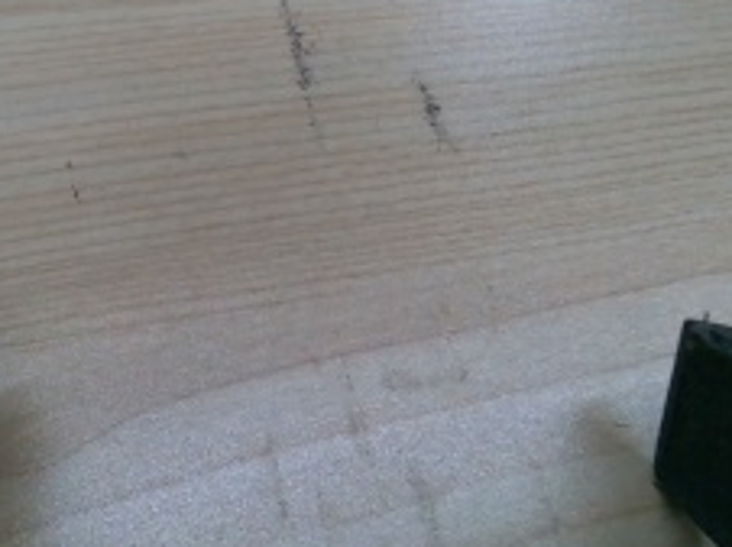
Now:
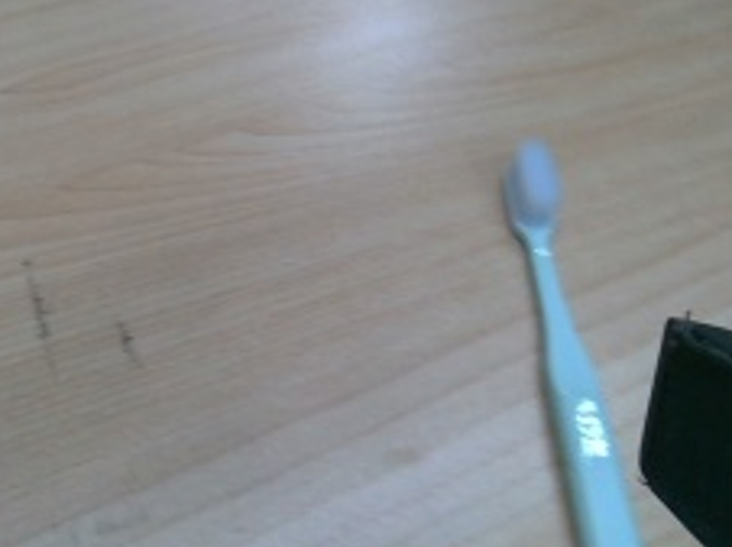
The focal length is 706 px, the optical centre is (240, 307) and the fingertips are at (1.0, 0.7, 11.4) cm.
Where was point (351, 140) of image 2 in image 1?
out of view
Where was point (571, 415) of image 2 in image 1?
out of view
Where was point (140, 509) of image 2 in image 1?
[456, 363]
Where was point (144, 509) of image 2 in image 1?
[462, 364]
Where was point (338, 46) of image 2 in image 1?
out of view
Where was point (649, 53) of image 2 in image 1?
out of view
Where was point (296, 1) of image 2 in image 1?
out of view
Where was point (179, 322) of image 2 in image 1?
[517, 97]
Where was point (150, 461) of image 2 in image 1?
[471, 292]
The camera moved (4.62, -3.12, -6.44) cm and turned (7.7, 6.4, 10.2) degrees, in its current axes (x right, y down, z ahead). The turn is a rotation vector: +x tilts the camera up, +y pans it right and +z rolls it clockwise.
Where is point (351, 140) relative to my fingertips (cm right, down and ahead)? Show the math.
Match in image 1: out of view, so can't triangulate
Depth ≈ 23.8 cm
Right of the camera = (x - centre x) × depth / focal length = (351 - 240) × 23.8 / 706 = 3.7 cm
Down from the camera = (y - centre y) × depth / focal length = (140 - 307) × 23.8 / 706 = -5.6 cm
From the fingertips = (right, down, depth) - fingertips = (3.7, -5.6, 23.8) - (1.0, 0.7, 11.4) = (2.7, -6.3, 12.4) cm
Between the fingers? no
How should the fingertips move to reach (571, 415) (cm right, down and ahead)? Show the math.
Match in image 1: out of view, so can't triangulate
Depth ≈ 17.7 cm
Right of the camera = (x - centre x) × depth / focal length = (571 - 240) × 17.7 / 706 = 8.3 cm
Down from the camera = (y - centre y) × depth / focal length = (415 - 307) × 17.7 / 706 = 2.7 cm
From the fingertips = (right, down, depth) - fingertips = (8.3, 2.7, 17.7) - (1.0, 0.7, 11.4) = (7.3, 2.0, 6.3) cm
Between the fingers? no
